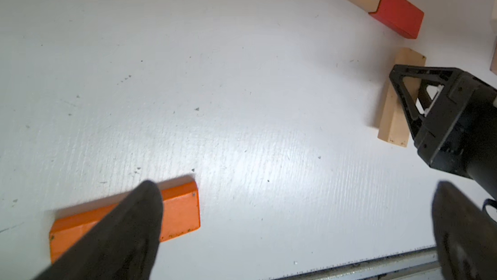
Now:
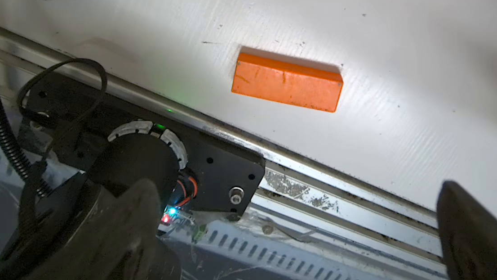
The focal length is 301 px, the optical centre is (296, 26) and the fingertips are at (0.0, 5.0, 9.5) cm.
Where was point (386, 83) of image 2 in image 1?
[246, 164]
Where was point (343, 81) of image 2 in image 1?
[198, 188]
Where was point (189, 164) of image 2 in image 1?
out of view
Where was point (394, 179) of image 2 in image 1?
[298, 258]
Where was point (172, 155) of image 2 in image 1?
out of view
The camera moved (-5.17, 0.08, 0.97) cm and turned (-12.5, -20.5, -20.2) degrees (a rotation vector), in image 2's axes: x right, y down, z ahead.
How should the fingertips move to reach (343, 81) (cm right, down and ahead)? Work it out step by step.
Match in image 1: (198, 188)
Lens distortion: small
Corrected for the turn = (198, 188) rotated by (12.5, 20.5, 20.2) degrees = (278, 85)
Shift in x = 278 - 343 = -65 px
Pixels from centre = 278 - 296 = -18 px
Depth = (focal length × move right - pixels from centre × move ahead) / shift = (301 × (-5.17) - (-18) × 0.97) / (-65) = (-1556.17 - (-17.46)) / (-65) = -1538.71 / (-65) = 23.7 cm
Right of the camera ≈ 3.7 cm
Down from the camera ≈ 4.1 cm
Offset = (right, down, depth) - fingertips = (3.7, 4.1, 23.7) - (0.0, 5.0, 9.5) = (3.7, -0.9, 14.2) cm
If I closed now, would that point be between the fingertips? no
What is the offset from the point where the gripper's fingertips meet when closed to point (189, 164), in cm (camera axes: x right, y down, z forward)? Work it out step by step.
Match in image 1: out of view, so can't triangulate
Depth ≈ 25.8 cm
Right of the camera ≈ -9.2 cm
Down from the camera ≈ 11.0 cm
Offset = (right, down, depth) - fingertips = (-9.2, 11.0, 25.8) - (0.0, 5.0, 9.5) = (-9.2, 6.0, 16.3) cm
If I closed now, would that point be between the fingertips? no
